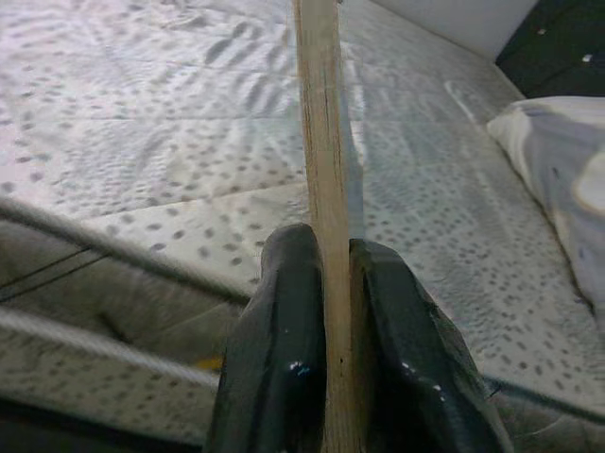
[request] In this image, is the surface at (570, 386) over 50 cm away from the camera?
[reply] No.
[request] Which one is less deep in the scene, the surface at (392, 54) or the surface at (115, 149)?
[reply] surface at (115, 149)
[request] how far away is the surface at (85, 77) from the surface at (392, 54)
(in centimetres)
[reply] 73.1
